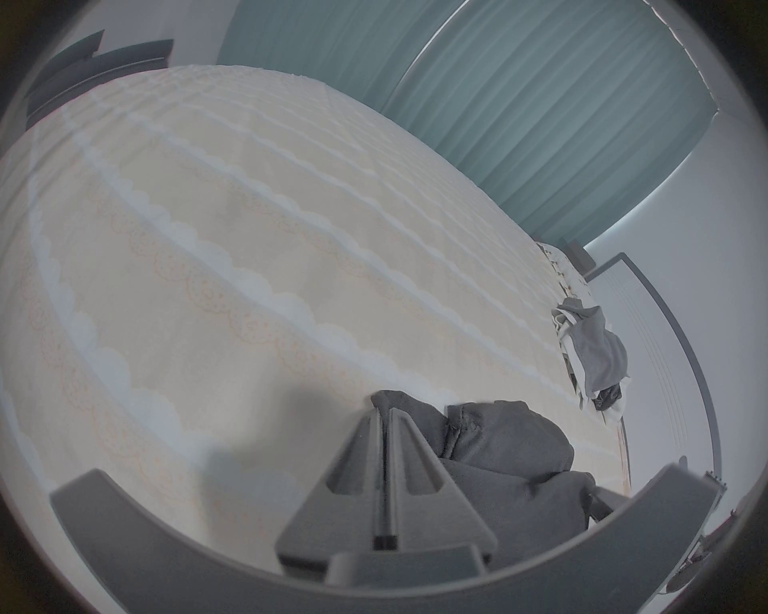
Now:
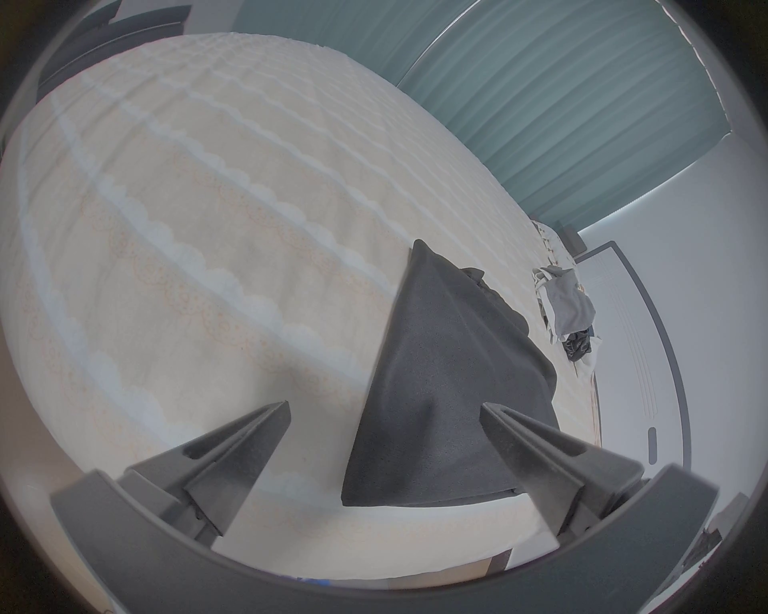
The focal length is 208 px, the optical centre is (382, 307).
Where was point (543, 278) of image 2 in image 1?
[565, 322]
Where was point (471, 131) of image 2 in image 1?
[463, 152]
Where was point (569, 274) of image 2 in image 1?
[597, 315]
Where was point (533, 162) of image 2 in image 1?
[530, 179]
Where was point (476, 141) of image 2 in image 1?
[469, 162]
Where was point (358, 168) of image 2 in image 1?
[271, 225]
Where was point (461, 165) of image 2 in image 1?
[455, 191]
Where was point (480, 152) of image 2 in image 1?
[474, 175]
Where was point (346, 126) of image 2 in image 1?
[280, 155]
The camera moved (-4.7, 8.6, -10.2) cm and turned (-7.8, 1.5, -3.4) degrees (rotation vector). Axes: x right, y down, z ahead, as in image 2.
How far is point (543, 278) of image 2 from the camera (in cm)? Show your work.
In image 1: (565, 322)
Lens distortion: too large to triangulate
Estimated depth: about 49.3 cm
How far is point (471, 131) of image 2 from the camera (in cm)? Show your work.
In image 1: (463, 152)
Lens distortion: too large to triangulate
Estimated depth: about 104.8 cm
